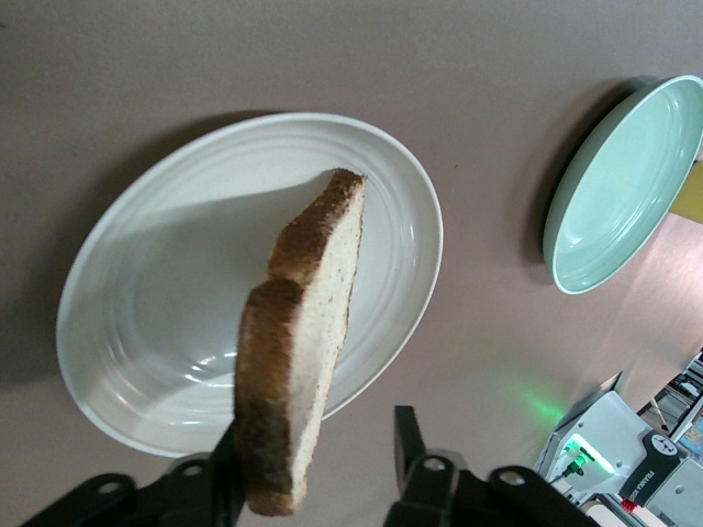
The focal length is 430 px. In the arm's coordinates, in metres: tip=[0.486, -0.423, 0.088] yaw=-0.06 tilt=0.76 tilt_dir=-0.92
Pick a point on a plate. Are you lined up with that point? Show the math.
Plate: at (167, 268)
Spot straight below the gripper: (245, 303)
Offset right in the image ≈ -0.030 m
Offset up in the image ≈ 0.035 m
Image right, in the arm's axes = (cos(yaw), sin(yaw)) = (cos(-0.06), sin(-0.06)) = (0.998, -0.060)
Image up, in the arm's axes = (-sin(yaw), cos(yaw)) = (0.060, 0.998)
Move = offset right * image right + offset up * image up = -0.030 * (0.998, -0.060) + 0.035 * (0.060, 0.998) = (-0.028, 0.037) m
Goal = tip + move = (0.486, -0.423) + (-0.028, 0.037) = (0.458, -0.386) m
Length of the move = sqrt((-0.028)^2 + 0.037^2) = 0.046 m
Lined up (within 0.02 m)? 0.046 >= 0.02, so no
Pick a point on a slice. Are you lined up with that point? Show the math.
Slice: at (297, 313)
Spot straight below the gripper: (245, 303)
Offset right in the image ≈ -0.012 m, after correcting for the viewing angle (in raw pixels, the point is right of the landing spot)
Offset up in the image ≈ 0.078 m, after correcting for the viewing angle (in raw pixels, the point is below the landing spot)
Image right, in the arm's axes = (cos(yaw), sin(yaw)) = (cos(-0.06), sin(-0.06)) = (0.998, -0.060)
Image up, in the arm's axes = (-sin(yaw), cos(yaw)) = (0.060, 0.998)
Move = offset right * image right + offset up * image up = -0.012 * (0.998, -0.060) + 0.078 * (0.060, 0.998) = (-0.007, 0.079) m
Goal = tip + move = (0.486, -0.423) + (-0.007, 0.079) = (0.479, -0.344) m
Length of the move = sqrt((-0.007)^2 + 0.079^2) = 0.079 m
Lined up (within 0.02 m)? 0.079 >= 0.02, so no
